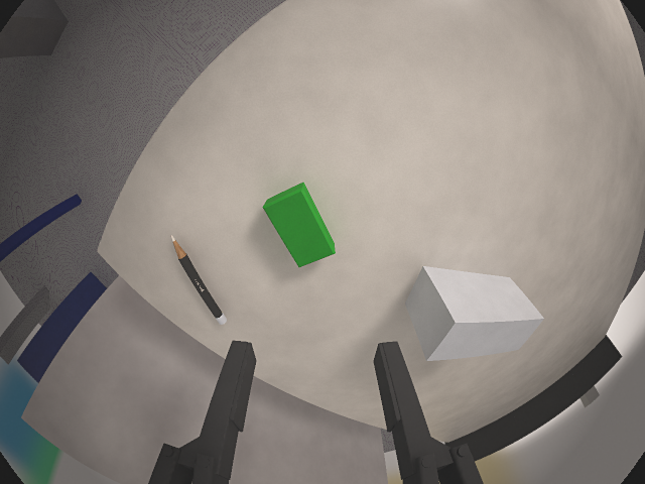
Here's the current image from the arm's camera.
**Under 0.063 m from my fingertips to the block near column 469, row 314? True or false?**
False

**Under 0.05 m from my fingertips to the block near column 299, row 225? True or false?**
False

**Under 0.1 m from my fingertips to the spot at pixel column 349, row 21? True or false?**
False

**Under 0.2 m from my fingertips to the pencil? True or false?**
True

**Under 0.2 m from my fingertips to the spot at pixel column 149, row 430? True or false?**
False

**Under 0.52 m from my fingertips to the spot at pixel column 556, row 292? True or false?**
True

